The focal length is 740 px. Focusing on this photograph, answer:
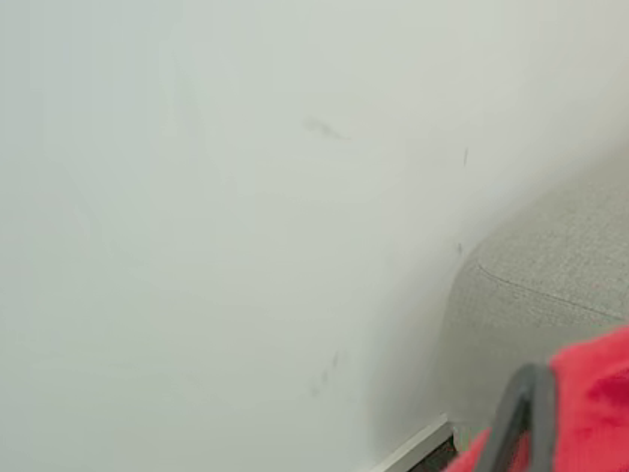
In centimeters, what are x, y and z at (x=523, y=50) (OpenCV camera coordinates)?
(22.1, -20.3, 78.6)

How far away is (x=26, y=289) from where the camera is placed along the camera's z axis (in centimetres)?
56.5

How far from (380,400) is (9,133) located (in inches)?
15.76

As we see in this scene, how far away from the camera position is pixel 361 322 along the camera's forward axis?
72.8 cm

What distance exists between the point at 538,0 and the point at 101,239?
50.2 centimetres

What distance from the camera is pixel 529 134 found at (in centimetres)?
81.5

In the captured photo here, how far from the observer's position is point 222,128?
2.042ft

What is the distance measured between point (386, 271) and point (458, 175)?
12.9cm

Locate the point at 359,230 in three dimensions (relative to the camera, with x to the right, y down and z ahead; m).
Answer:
(0.043, -0.005, 0.710)

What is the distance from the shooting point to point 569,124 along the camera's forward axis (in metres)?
0.850

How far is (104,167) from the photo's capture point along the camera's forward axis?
0.581 m

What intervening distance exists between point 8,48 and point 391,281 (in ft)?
1.188

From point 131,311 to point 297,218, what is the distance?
155 millimetres

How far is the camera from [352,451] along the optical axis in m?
0.748

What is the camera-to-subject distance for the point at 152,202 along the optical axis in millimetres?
603

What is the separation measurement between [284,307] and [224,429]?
11.6 centimetres

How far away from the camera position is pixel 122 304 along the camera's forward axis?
0.602m

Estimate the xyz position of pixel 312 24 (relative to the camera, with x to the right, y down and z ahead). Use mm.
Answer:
(3, -172, 648)
